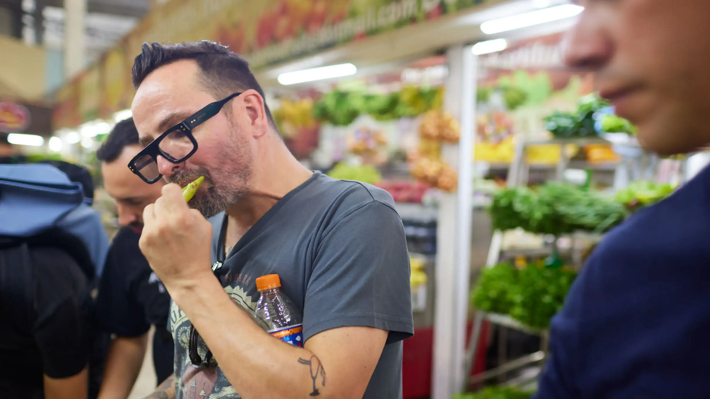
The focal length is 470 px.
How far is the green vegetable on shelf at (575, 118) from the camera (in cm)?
268.8
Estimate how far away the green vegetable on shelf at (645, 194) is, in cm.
232.2
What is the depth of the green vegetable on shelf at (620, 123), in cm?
249.8
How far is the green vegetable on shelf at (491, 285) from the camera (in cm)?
276.0
